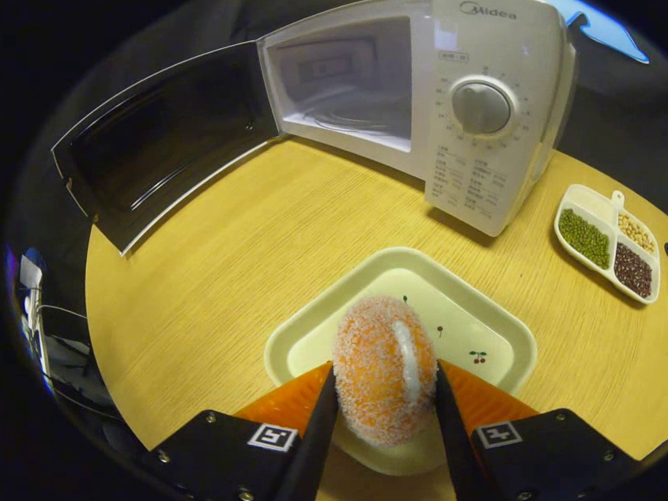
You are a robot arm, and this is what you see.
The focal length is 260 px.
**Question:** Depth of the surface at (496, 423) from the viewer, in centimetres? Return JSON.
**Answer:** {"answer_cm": 5.3}

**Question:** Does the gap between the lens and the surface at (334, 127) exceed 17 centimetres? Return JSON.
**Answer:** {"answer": true}

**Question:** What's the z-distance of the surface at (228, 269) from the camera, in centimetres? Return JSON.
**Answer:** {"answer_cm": 22.6}

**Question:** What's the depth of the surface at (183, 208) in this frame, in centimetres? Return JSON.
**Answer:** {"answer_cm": 33.4}

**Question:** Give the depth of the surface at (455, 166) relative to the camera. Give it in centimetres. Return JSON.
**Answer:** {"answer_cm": 15.9}

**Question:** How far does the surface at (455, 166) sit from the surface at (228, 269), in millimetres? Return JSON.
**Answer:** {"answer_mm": 218}

